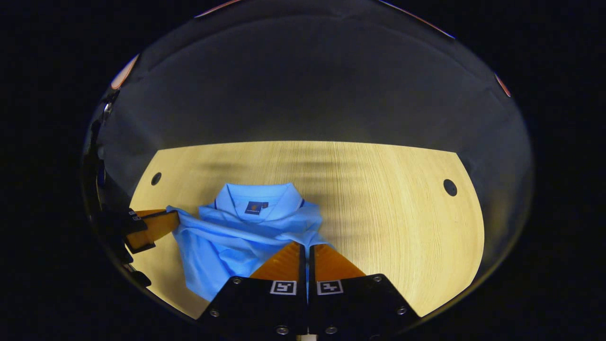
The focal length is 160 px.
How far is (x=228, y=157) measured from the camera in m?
0.344

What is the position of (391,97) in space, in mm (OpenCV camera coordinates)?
(149, -149, 196)

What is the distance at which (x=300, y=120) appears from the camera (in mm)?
285

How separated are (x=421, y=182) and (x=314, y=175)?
24.9 cm

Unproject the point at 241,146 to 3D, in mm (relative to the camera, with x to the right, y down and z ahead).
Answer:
(-162, -82, 364)

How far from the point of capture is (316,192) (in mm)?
273

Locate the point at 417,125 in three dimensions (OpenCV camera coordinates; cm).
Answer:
(25.4, -12.3, 25.2)

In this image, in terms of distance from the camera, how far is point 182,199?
0.879ft

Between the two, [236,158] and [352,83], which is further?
[236,158]

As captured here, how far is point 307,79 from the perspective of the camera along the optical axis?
0.605 feet

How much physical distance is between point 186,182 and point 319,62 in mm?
402

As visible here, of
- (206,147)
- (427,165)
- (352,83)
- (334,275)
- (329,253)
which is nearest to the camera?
(334,275)

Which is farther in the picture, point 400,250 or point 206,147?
point 206,147

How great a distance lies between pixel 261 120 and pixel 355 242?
0.309 m

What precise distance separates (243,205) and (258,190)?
0.042 meters

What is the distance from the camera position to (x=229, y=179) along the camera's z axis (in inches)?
11.83

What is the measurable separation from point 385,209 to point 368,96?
22.6cm

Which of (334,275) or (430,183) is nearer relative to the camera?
(334,275)

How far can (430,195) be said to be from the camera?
245 millimetres

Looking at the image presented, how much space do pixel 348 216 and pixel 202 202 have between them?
0.960 feet

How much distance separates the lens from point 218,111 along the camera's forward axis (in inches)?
9.63

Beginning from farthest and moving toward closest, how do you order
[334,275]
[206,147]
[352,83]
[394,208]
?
[206,147], [394,208], [352,83], [334,275]

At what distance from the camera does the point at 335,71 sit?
6.54 inches
